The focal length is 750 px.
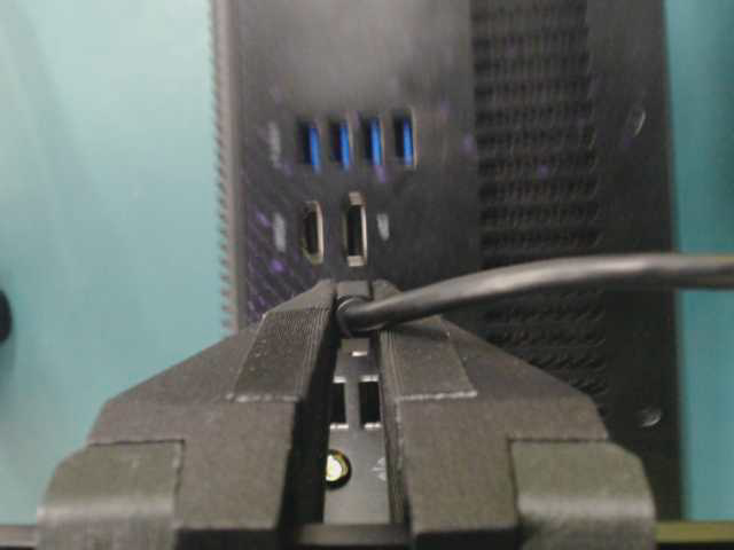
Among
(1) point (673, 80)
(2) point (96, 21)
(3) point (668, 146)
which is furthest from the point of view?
(2) point (96, 21)

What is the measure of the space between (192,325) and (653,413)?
262 millimetres

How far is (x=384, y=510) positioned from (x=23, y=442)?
0.956ft

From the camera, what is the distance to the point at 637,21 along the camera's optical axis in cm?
18.6

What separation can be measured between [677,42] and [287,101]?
9.94 inches

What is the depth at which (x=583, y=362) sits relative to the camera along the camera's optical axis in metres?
0.186

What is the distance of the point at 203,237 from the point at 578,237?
24.6 centimetres

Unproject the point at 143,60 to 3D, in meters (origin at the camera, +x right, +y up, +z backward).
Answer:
(-0.117, 0.121, -0.399)

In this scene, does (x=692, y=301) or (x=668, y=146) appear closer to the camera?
(x=668, y=146)

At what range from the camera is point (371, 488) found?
0.193 metres

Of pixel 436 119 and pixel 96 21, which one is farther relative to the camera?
pixel 96 21

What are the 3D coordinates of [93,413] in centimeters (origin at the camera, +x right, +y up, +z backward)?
(-14.6, -6.9, -40.4)

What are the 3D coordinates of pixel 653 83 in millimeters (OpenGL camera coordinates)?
(72, 51, -185)

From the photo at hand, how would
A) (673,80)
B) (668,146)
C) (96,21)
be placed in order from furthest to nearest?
(96,21) > (673,80) > (668,146)

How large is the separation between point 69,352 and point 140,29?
17.9cm

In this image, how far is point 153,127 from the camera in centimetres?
39.8

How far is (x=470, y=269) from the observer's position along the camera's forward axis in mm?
189

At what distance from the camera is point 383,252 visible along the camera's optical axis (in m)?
0.193

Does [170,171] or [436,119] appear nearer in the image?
[436,119]

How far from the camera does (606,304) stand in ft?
0.608

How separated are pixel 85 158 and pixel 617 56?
12.05 inches

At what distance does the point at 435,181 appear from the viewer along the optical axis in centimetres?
19.1

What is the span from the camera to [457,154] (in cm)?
19.0
